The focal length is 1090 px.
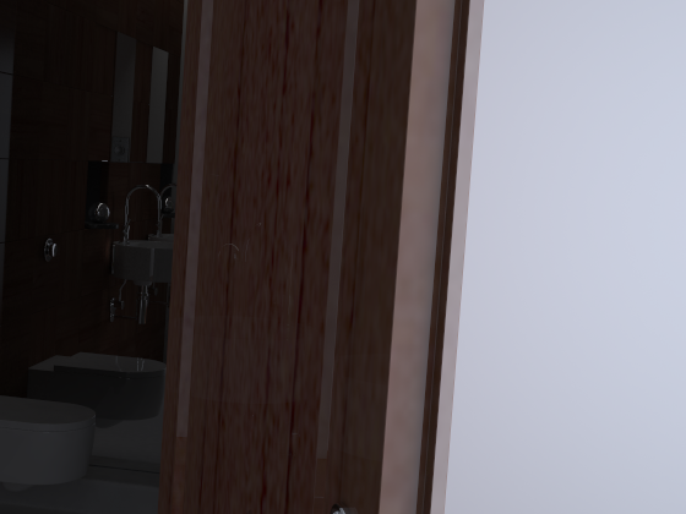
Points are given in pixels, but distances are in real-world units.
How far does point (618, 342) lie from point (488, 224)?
195 millimetres

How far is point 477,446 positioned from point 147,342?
2.89 meters

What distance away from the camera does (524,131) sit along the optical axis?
1245 millimetres

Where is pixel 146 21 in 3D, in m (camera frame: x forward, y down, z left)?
(3.93, -0.87, 0.72)

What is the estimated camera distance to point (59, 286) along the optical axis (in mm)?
4043

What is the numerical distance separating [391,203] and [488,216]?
66cm

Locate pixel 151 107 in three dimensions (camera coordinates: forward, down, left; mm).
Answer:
(3954, -553, 706)

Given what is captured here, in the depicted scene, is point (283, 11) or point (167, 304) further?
point (167, 304)

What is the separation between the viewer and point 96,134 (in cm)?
398

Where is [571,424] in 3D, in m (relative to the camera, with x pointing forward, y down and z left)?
(1.27, 0.19, -0.26)

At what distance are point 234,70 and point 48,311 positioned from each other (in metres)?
3.24

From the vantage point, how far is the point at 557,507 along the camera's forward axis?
1274mm

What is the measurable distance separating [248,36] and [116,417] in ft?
10.8

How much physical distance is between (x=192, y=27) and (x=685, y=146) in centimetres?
56

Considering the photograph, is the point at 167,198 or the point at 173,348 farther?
the point at 167,198

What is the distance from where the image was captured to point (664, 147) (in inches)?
48.5

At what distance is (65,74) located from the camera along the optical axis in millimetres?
3975

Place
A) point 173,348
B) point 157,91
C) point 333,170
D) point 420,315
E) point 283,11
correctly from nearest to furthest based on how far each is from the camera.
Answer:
point 420,315
point 333,170
point 283,11
point 173,348
point 157,91

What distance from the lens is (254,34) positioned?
0.94 meters

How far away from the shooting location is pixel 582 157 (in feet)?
4.07

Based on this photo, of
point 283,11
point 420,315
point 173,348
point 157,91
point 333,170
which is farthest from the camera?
point 157,91

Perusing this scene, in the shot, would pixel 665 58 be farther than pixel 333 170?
Yes

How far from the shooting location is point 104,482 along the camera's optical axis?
3919mm
